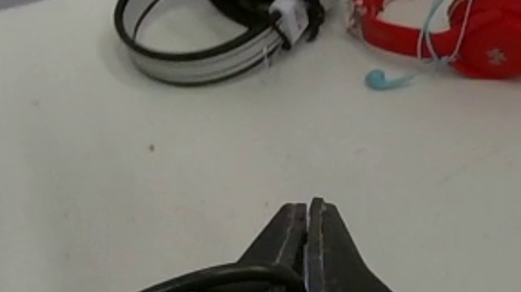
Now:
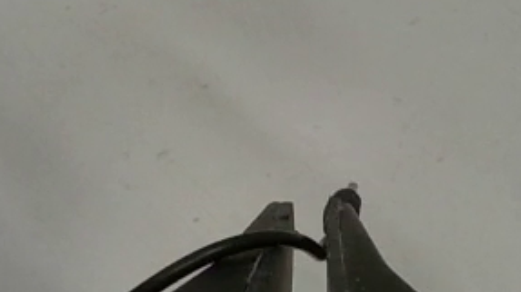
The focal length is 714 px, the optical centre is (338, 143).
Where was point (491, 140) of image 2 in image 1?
out of view
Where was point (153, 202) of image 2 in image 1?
out of view
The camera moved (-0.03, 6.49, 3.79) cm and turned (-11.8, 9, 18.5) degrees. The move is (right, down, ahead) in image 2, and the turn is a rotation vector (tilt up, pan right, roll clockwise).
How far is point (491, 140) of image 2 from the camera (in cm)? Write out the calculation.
In image 1: out of view, so can't triangulate
Depth ≈ 34.2 cm
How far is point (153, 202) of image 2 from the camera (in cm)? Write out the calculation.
In image 1: out of view, so can't triangulate
Depth ≈ 34.5 cm
